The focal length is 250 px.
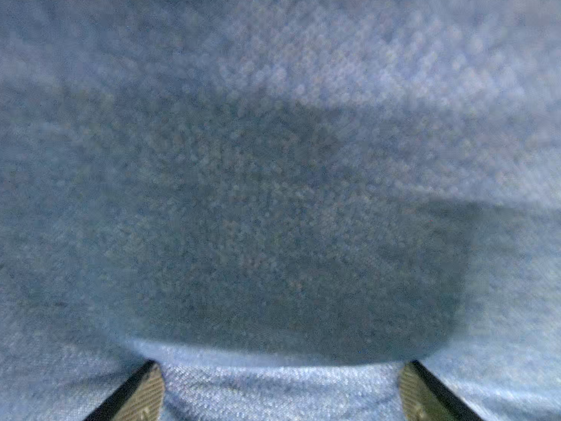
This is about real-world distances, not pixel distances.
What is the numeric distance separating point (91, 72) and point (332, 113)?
51 millimetres

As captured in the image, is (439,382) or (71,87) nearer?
(71,87)

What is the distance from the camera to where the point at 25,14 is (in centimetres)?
5.0

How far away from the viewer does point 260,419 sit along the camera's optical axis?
0.09m

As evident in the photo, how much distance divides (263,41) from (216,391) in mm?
102

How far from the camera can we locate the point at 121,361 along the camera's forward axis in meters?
0.09

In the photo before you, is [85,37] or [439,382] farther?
[439,382]

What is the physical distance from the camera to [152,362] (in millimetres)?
88

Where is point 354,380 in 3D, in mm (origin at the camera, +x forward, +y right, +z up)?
(88, 26, -56)

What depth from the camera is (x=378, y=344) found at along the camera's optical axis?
8.4 cm

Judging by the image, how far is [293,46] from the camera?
1.99 inches

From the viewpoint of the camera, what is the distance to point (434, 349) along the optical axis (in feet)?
0.28

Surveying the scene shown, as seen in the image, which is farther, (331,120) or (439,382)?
(439,382)

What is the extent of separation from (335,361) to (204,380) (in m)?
0.05

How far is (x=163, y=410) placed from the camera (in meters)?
0.09

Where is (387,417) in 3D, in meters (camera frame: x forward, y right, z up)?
(0.092, 0.040, -0.072)

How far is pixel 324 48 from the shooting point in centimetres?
5.0

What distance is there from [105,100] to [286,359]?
0.09m

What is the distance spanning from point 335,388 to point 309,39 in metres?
0.10

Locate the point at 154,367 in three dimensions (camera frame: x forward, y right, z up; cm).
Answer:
(8.6, -4.3, -5.1)

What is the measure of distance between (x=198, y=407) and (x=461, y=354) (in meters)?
0.10
